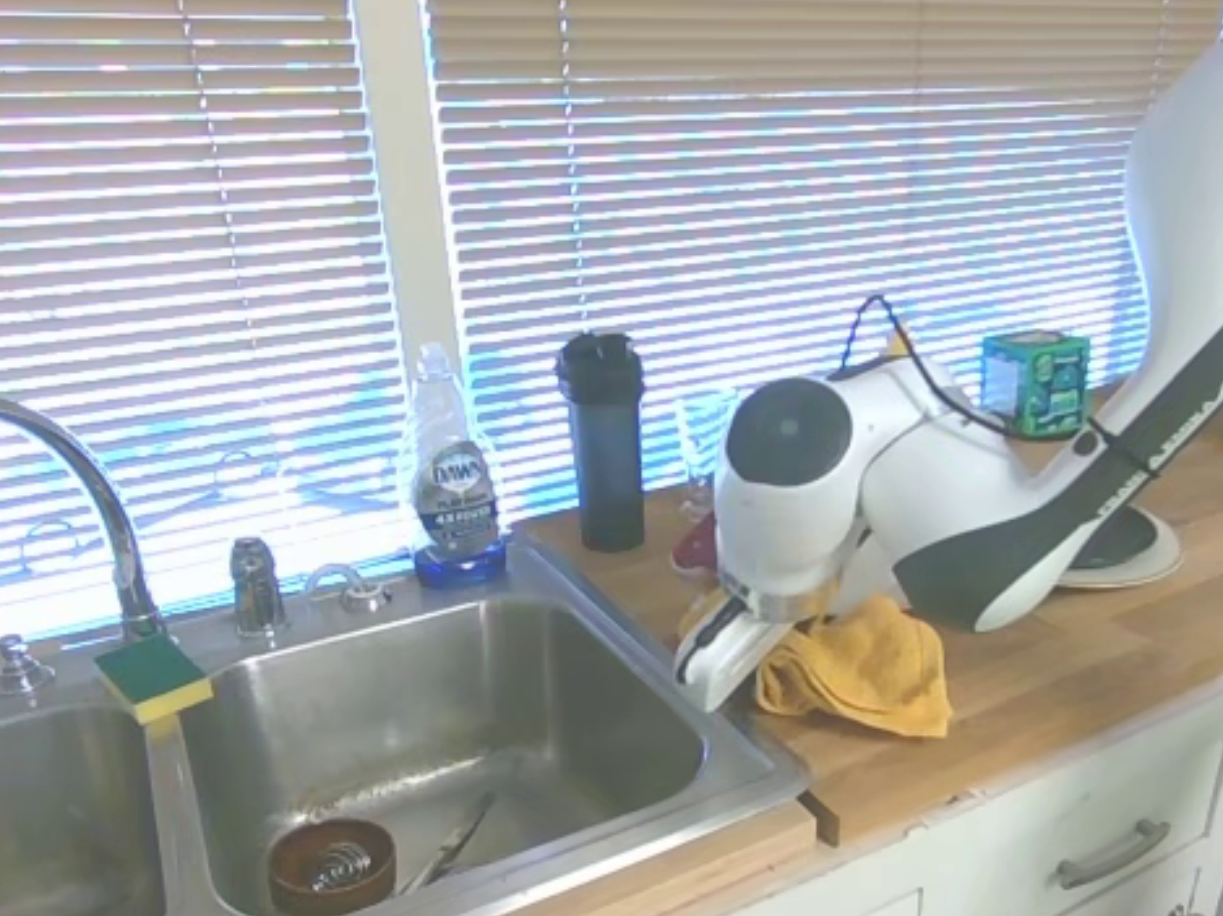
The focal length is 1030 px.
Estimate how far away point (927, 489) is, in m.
0.600
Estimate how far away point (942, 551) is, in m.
0.590
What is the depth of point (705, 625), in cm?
72.0
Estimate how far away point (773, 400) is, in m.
0.589
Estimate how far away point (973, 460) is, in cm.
60.0
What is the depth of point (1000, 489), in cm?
58.8
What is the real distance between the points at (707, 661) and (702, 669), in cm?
0.8
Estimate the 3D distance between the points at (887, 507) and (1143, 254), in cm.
19.0
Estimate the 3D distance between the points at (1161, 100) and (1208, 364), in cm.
14.1
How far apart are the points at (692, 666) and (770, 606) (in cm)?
7.0
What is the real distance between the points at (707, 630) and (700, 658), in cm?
2.5
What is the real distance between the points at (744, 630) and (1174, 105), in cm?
39.5
